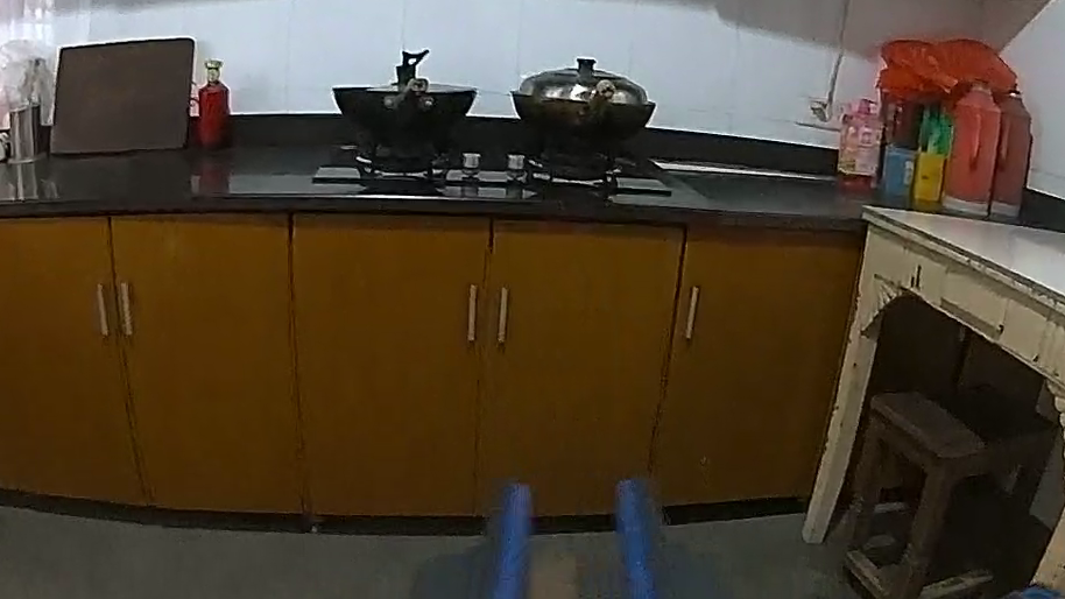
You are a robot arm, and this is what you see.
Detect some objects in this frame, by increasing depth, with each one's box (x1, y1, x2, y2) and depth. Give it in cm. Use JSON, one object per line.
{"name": "metal pot with lid", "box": [332, 50, 477, 148], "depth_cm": 137.3}
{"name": "metal pot with lid", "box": [513, 58, 655, 148], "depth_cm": 146.1}
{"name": "gas stove", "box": [313, 147, 672, 200], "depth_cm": 147.4}
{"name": "black wok", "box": [513, 91, 656, 153], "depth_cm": 149.2}
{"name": "dark cutting board", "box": [50, 38, 196, 155], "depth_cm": 153.2}
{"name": "red bottle", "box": [195, 61, 230, 150], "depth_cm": 159.4}
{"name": "red bottle", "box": [940, 84, 1001, 216], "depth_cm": 166.9}
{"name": "red bottle", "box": [990, 92, 1032, 220], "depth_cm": 170.1}
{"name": "red plastic bag", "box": [877, 40, 1017, 101], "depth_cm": 179.9}

